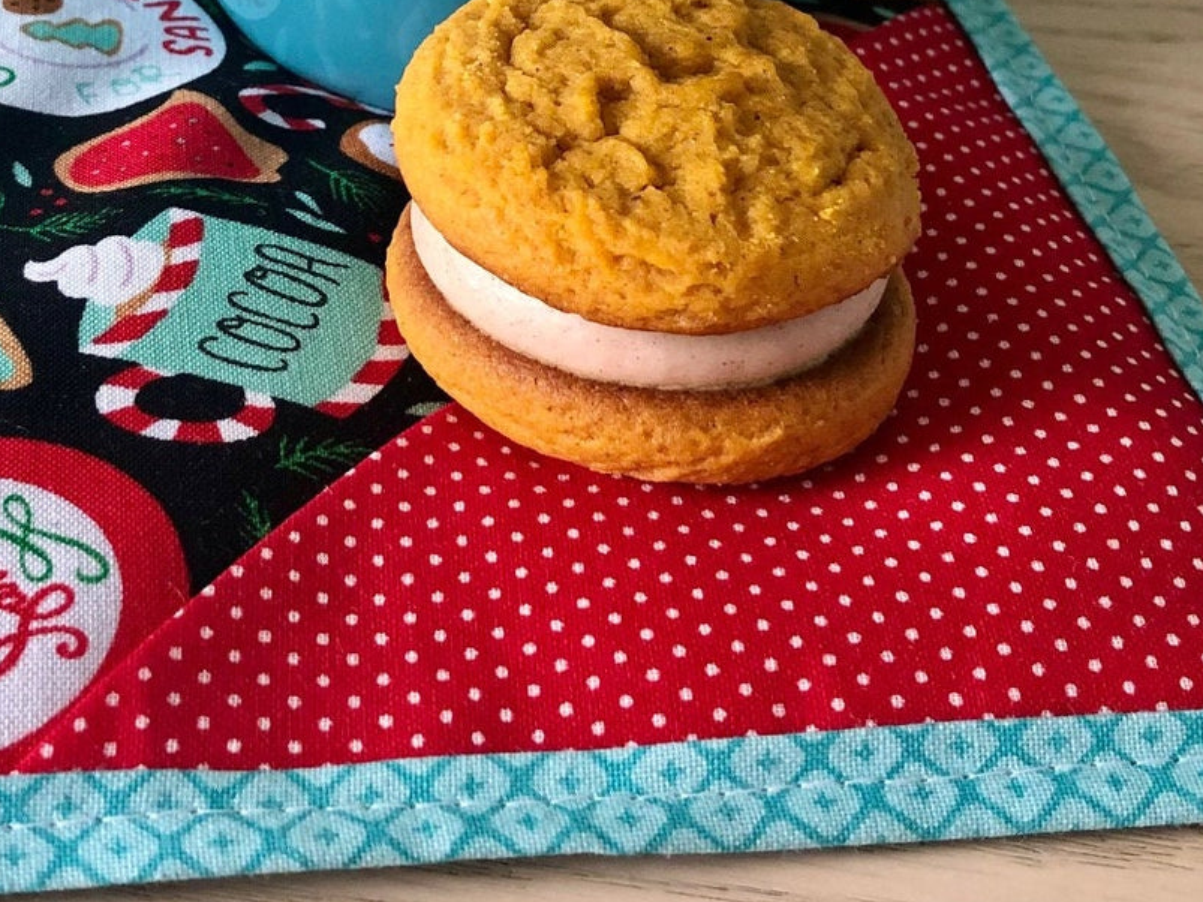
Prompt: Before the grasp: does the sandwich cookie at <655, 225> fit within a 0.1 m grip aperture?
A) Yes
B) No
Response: A) Yes

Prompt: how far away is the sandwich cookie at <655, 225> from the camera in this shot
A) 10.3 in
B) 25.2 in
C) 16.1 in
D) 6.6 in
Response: A) 10.3 in

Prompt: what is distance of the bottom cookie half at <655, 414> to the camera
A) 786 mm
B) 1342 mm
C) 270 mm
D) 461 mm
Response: C) 270 mm

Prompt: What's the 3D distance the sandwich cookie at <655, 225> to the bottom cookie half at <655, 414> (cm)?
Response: 1.8 cm

